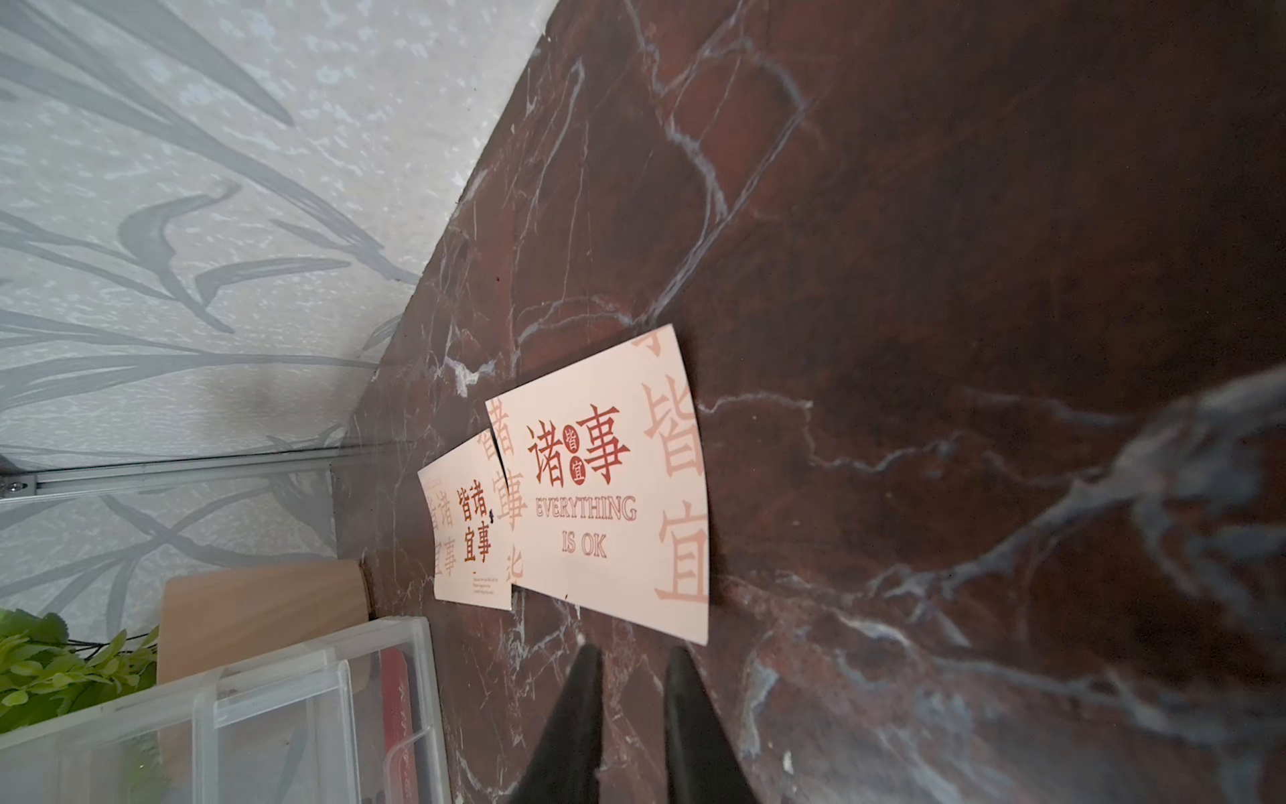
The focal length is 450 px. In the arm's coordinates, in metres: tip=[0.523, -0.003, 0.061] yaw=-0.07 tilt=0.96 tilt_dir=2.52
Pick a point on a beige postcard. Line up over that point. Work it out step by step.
Beige postcard: pixel (596, 431)
Going straight down, the gripper lands at: (769, 596)
Gap right in the picture: about -0.079 m
Gap up in the picture: about 0.039 m
Picture right, in the arm's axes = (cos(yaw), sin(yaw)) = (cos(-0.07), sin(-0.07)) = (0.998, -0.070)
Picture up, in the arm's axes = (-sin(yaw), cos(yaw)) = (0.070, 0.998)
Move = gap right * picture right + gap up * picture up = -0.079 * (0.998, -0.070) + 0.039 * (0.070, 0.998) = (-0.076, 0.044) m
New position = tip + move = (0.523, -0.003) + (-0.076, 0.044) = (0.447, 0.041) m
Length of the move = sqrt((-0.076)^2 + 0.044^2) = 0.088 m
Lined up already (within 0.02 m)? 0.088 >= 0.02, so no
